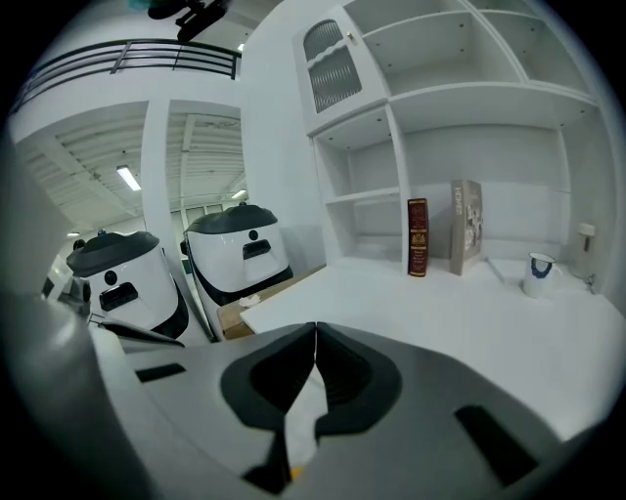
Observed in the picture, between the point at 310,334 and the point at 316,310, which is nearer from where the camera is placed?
the point at 310,334

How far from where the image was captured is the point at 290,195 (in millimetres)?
1023

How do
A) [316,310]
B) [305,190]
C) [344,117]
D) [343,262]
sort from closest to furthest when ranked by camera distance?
[316,310] < [344,117] < [343,262] < [305,190]

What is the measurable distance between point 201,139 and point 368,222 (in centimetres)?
297.6

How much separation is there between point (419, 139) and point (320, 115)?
0.40 m

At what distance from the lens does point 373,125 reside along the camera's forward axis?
0.39 metres

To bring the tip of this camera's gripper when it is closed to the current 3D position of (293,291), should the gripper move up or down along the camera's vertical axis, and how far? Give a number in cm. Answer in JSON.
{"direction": "down", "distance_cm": 7.6}

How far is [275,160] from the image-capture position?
1031 mm

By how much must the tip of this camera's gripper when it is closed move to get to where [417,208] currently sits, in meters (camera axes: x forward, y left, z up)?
(0.244, -0.283, 0.164)

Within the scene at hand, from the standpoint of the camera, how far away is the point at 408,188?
377mm

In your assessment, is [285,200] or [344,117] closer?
[344,117]

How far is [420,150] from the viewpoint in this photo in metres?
0.45

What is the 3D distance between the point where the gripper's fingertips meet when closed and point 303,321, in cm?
21.3

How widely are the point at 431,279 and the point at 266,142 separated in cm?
142.0

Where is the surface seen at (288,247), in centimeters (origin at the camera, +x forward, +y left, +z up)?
(120.2, 23.1, 1.2)

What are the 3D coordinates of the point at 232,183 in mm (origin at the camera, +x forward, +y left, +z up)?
(4349, 2824, 2229)

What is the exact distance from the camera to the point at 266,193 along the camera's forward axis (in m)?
1.23

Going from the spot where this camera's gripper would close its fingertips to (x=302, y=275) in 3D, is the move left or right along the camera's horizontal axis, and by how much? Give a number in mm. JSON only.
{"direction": "left", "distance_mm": 61}

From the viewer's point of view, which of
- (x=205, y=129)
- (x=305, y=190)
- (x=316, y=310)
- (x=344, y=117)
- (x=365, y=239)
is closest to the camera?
(x=316, y=310)

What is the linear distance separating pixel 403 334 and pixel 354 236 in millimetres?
542

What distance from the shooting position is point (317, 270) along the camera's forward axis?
78.7cm

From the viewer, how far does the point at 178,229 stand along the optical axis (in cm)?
421.3

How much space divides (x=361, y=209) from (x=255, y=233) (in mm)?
563

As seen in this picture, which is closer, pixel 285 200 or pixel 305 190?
pixel 305 190

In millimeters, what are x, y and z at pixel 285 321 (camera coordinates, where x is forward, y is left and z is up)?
(298, 67, -158)

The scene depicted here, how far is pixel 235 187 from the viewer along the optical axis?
4.52 meters

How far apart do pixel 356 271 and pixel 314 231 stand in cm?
51.4
